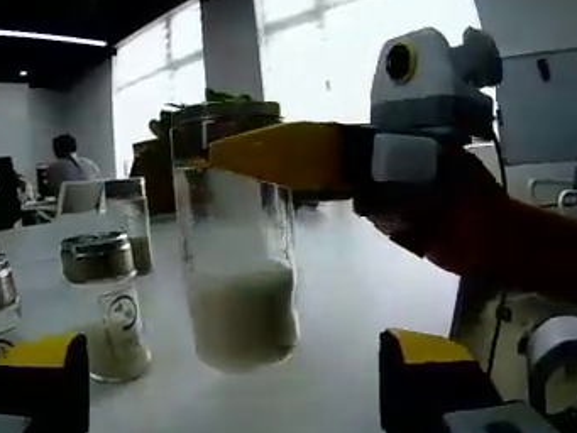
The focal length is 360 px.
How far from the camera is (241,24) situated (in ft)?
8.827

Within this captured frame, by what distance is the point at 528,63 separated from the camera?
4.916 feet

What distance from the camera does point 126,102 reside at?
12.371ft

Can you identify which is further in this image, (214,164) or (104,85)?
(104,85)

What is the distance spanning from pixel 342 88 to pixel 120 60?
2.970 meters

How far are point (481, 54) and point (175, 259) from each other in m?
0.456

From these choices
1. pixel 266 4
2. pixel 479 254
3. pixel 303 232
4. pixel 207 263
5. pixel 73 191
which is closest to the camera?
pixel 207 263

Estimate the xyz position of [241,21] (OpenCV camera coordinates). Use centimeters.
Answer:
(-36.5, -165.6, 268.5)

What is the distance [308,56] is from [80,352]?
2.704 metres

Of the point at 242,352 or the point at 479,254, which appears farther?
the point at 479,254

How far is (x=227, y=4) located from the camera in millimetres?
2719

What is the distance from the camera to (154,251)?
0.553m

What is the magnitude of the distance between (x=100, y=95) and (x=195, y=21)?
184.8 centimetres

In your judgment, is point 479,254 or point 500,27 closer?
point 479,254

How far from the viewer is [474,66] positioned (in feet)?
0.573

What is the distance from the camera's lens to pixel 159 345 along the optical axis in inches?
9.16

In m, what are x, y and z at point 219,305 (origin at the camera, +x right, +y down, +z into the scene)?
(-0.029, 0.039, 0.151)

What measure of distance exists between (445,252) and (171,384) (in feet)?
0.611

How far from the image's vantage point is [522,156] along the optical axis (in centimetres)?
158.9

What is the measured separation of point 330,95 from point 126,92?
265.8 centimetres

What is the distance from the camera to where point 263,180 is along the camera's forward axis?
12.6 cm

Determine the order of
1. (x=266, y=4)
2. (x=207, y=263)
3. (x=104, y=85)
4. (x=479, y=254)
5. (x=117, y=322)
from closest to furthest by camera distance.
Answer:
1. (x=207, y=263)
2. (x=117, y=322)
3. (x=479, y=254)
4. (x=266, y=4)
5. (x=104, y=85)

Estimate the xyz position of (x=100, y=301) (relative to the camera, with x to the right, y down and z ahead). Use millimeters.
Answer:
(-101, 50, 173)
